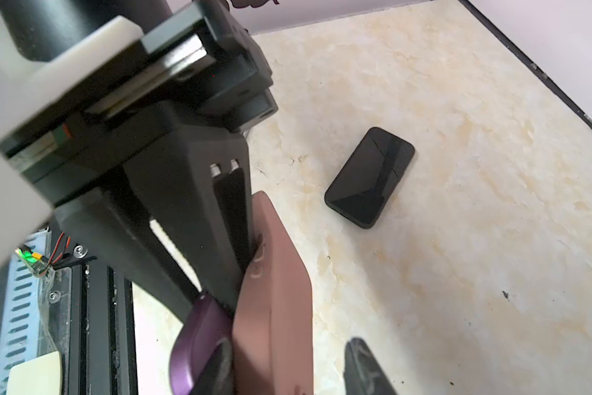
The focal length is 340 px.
1. Robot self-check: advance 20 cm in gripper direction; still short of the black phone at pixel (x=362, y=186)? (yes/no)
Yes.
2. If I wanted my jaws lined up with the black phone at pixel (x=362, y=186), how far would I slide sideways?
10.5 cm right.
